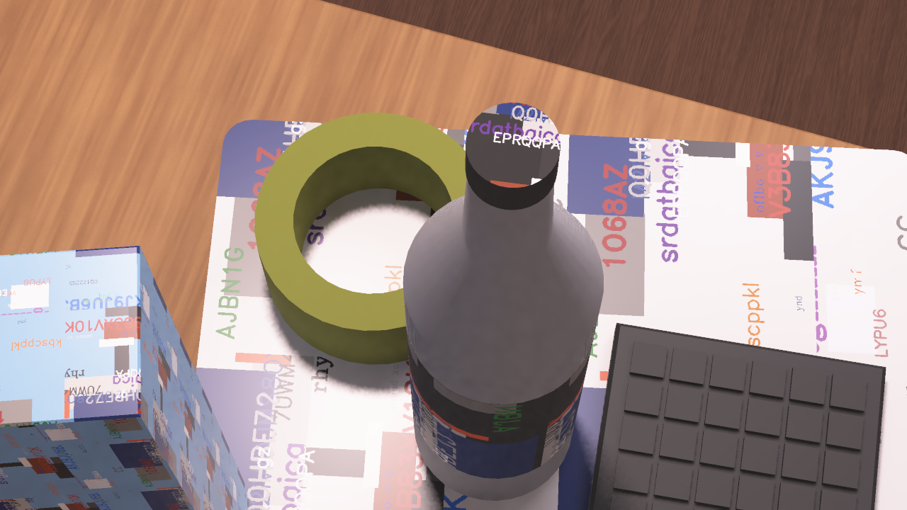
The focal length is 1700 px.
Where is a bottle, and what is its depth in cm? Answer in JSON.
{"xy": [501, 314], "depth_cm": 60.5}
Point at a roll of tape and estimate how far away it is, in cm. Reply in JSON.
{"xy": [326, 180], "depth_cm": 83.1}
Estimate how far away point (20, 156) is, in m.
0.869
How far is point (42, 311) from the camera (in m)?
0.519
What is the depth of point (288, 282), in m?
0.790
